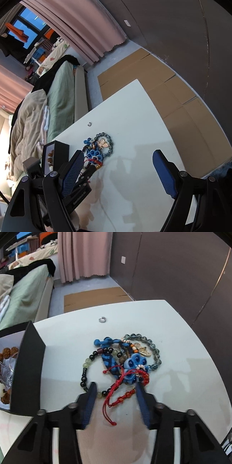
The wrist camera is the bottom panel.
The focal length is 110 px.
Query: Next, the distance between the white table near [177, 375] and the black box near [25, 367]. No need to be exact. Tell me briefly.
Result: Best guess: 0.21 m.
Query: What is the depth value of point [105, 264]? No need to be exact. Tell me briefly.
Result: Depth: 1.18 m.
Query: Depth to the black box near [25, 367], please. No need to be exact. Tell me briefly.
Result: Roughly 0.09 m from the viewpoint.
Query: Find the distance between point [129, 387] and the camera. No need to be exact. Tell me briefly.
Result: Maybe 0.13 m.
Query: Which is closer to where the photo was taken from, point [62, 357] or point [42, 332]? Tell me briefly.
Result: Point [62, 357], by the look of it.
